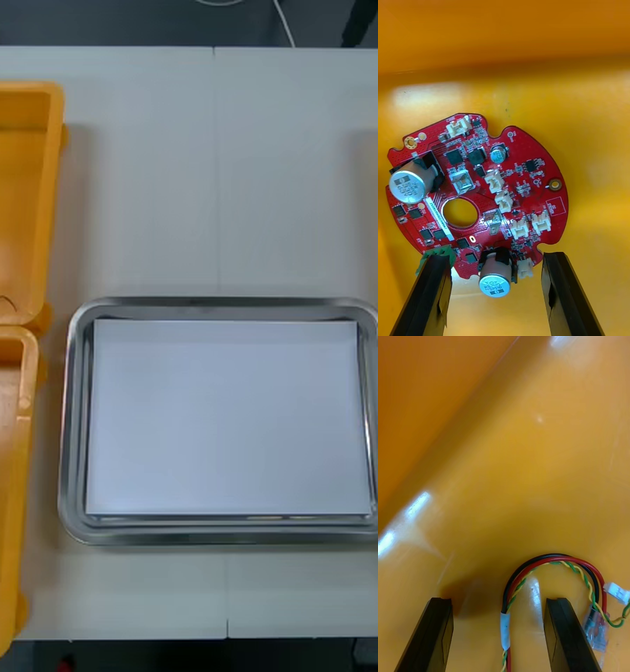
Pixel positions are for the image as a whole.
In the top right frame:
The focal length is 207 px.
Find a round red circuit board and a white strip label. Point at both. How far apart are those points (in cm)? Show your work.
Round red circuit board: at (478, 199), depth ≈ 10.1 cm
White strip label: at (439, 218), depth ≈ 10.8 cm
Gap across the image ≈ 2.4 cm
Depth gap = 10.8 - 10.1 = 0.7 cm
Distance = sqrt(gap across the image^2 + depth gap^2) = sqrt(2.4^2 + 0.7^2) = 2.5 cm
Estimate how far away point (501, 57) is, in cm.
9.5
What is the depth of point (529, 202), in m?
0.10
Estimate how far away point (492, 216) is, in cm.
10.3
